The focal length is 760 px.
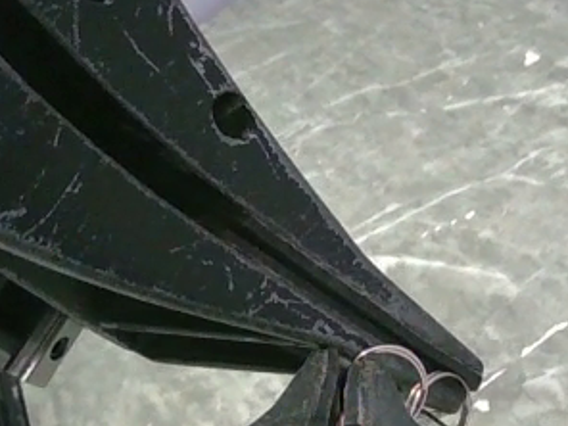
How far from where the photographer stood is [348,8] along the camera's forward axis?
0.664 m

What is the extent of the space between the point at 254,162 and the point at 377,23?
1.715 feet

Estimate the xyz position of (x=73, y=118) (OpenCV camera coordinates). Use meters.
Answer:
(-0.033, -0.015, 0.125)

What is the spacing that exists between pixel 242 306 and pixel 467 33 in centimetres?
48.2

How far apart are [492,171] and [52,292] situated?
0.374 metres

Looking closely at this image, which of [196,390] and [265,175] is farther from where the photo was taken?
[196,390]

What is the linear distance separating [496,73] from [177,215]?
44.3 centimetres

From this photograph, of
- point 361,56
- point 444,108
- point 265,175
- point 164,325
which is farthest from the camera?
point 361,56

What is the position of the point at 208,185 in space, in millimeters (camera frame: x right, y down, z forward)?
(-13, -5, 131)

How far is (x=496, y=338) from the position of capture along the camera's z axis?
399 mm

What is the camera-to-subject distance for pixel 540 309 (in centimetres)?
39.7

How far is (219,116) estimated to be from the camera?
0.133 meters

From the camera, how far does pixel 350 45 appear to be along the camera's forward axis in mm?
630

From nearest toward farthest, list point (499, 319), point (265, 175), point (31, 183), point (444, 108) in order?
point (31, 183) < point (265, 175) < point (499, 319) < point (444, 108)

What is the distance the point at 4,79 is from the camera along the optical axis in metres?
0.104

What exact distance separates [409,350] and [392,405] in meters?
0.046

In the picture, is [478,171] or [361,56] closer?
[478,171]

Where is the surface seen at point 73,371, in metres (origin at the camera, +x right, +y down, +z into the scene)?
(-0.148, 0.113, 0.551)

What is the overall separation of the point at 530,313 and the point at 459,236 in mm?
74

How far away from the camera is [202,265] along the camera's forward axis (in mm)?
131

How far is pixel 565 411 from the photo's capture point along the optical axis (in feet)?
1.163

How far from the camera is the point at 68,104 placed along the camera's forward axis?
0.124 metres
